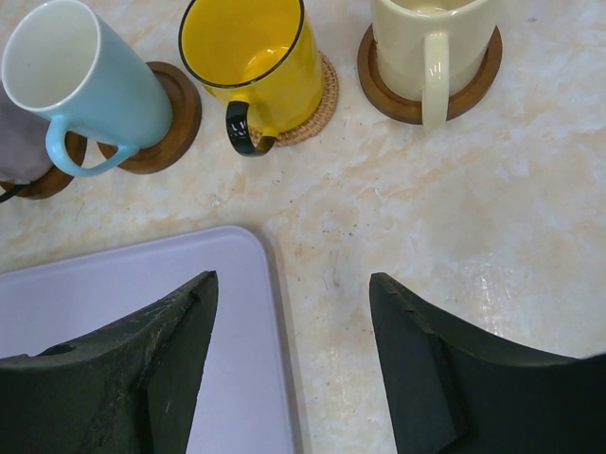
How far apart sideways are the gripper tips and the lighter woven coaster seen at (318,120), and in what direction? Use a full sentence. The lateral offset of the lighter woven coaster from the gripper fingertips is 17 mm right.
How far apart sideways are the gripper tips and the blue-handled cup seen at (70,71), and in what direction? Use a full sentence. The lateral offset of the blue-handled cup seen at (70,71) from the gripper fingertips is 175 mm left.
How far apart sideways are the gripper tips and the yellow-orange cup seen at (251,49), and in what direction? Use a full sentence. The lateral offset of the yellow-orange cup seen at (251,49) from the gripper fingertips is 39 mm left.
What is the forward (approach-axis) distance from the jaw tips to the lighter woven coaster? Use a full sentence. In the pointing direction, the distance still to close between the jaws and the lighter woven coaster is 186 mm.
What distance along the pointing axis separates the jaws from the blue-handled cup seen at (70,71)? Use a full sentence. The axial distance from the jaws to the blue-handled cup seen at (70,71) is 195 mm.
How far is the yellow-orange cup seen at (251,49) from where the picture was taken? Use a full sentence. The yellow-orange cup seen at (251,49) lies at roughly 308 mm from the camera.
